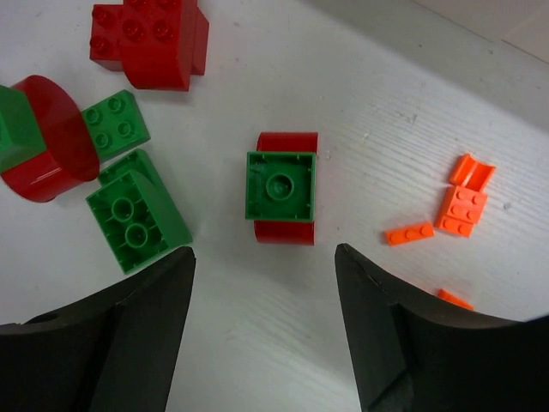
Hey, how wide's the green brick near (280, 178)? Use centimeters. It's about 3.1 cm across.
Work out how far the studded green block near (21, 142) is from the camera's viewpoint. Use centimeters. It's roughly 15.3 cm from the lens.
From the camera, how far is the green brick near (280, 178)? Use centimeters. Roughly 15.8 cm from the viewpoint.
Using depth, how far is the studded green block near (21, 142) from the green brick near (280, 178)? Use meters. ~0.119 m
